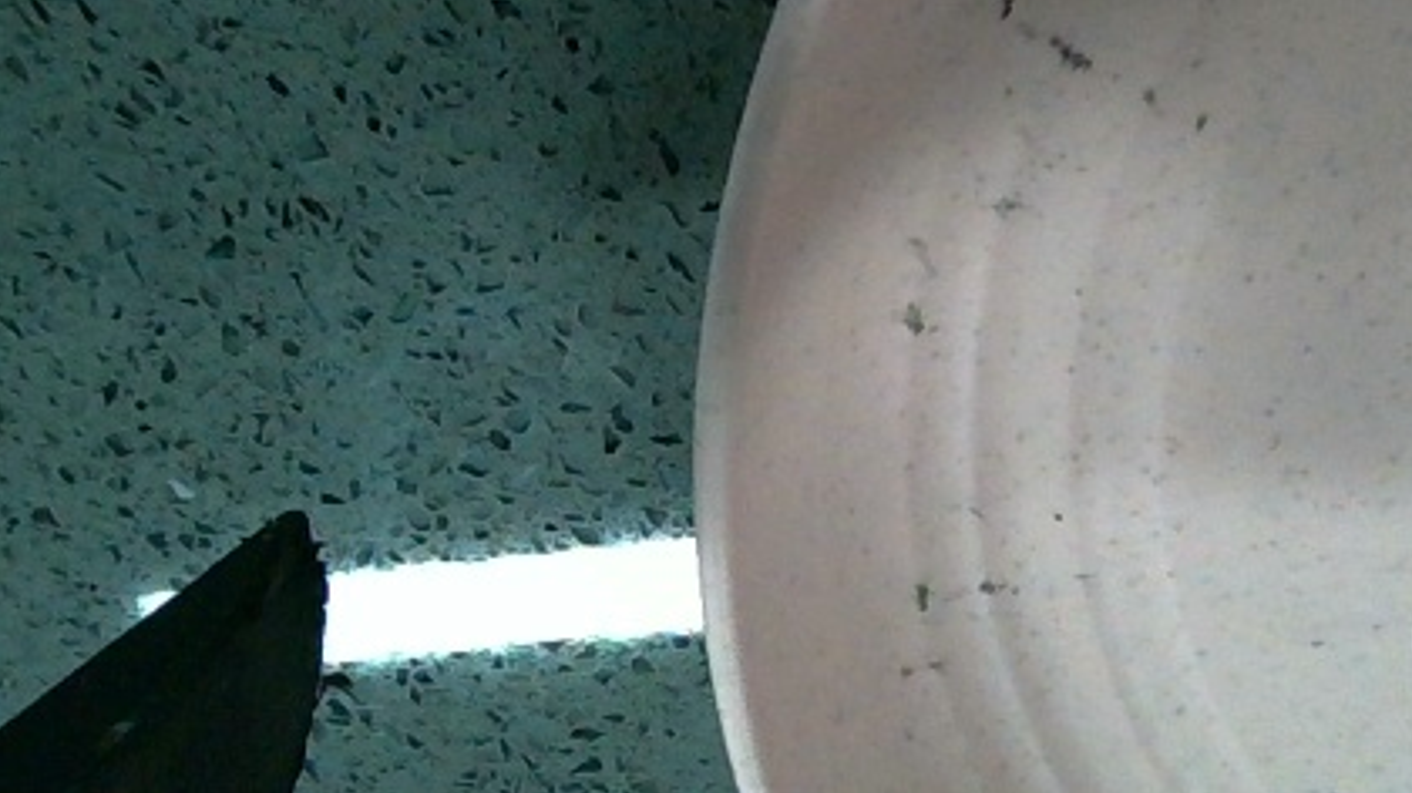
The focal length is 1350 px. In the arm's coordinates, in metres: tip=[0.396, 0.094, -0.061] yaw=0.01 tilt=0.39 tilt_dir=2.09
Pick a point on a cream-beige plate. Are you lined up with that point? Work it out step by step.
Cream-beige plate: at (1279, 146)
Where the gripper would land: (876, 509)
Error right in the image ~ 0.032 m
Error up in the image ~ 0.032 m
Image right, in the arm's axes = (cos(yaw), sin(yaw)) = (cos(0.01), sin(0.01)) = (1.000, 0.010)
Image up, in the arm's axes = (-sin(yaw), cos(yaw)) = (-0.010, 1.000)
Move = error right * image right + error up * image up = 0.032 * (1.000, 0.010) + 0.032 * (-0.010, 1.000) = (0.032, 0.032) m
Goal = tip + move = (0.396, 0.094) + (0.032, 0.032) = (0.428, 0.126) m
Distance to move = sqrt(0.032**2 + 0.032**2) = 0.045 m
Lined up (within 0.02 m)? 0.045 >= 0.02, so no
